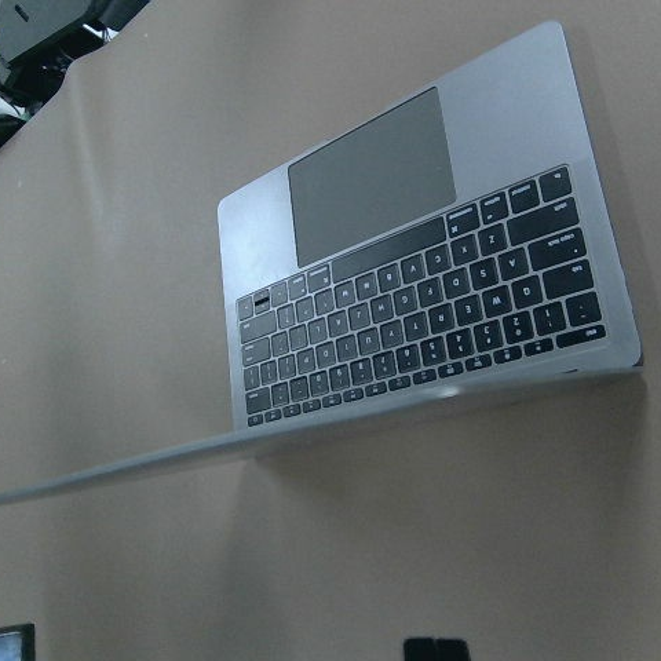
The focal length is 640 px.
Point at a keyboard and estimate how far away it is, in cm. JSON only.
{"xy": [484, 285], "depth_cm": 37.8}
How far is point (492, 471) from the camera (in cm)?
37.2
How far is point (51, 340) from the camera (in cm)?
69.2
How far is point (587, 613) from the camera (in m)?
0.331
